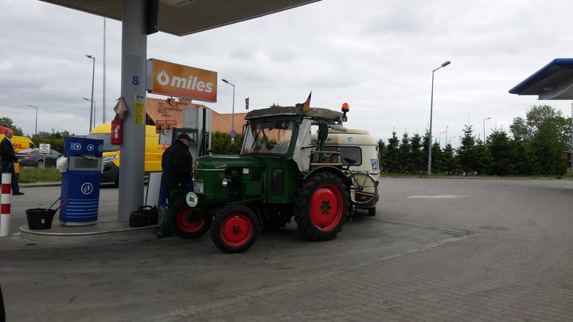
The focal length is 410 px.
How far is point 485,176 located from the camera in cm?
3544

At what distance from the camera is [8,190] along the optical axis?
24.2 feet

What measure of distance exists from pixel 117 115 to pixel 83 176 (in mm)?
1414

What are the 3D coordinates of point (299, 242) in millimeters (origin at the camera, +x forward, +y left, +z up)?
(7578, -242, -1513)

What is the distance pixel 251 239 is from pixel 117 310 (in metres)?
2.71

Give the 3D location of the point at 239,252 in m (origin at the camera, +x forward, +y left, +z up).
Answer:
(6.54, 0.74, -1.46)

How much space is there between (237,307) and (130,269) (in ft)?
6.82

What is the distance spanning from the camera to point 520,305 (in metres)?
4.38

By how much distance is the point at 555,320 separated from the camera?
4.03 metres

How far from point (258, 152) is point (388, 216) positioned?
504 cm

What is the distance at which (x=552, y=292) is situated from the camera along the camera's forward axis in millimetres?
4840

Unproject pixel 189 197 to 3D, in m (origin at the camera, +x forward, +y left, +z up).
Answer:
(6.73, 1.60, -0.60)

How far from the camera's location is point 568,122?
75000 mm

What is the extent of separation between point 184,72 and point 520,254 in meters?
7.43

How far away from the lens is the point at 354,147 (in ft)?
38.6

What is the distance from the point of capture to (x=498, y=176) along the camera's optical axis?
3603 cm

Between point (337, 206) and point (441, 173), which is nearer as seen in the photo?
point (337, 206)

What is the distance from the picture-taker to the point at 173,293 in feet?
15.2

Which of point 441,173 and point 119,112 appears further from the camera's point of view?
point 441,173

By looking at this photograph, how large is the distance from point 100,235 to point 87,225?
77 centimetres

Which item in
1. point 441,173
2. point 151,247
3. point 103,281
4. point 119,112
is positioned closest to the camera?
point 103,281

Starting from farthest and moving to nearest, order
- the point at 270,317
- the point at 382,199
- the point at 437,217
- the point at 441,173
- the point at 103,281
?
the point at 441,173
the point at 382,199
the point at 437,217
the point at 103,281
the point at 270,317

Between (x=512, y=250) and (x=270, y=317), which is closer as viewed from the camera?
(x=270, y=317)
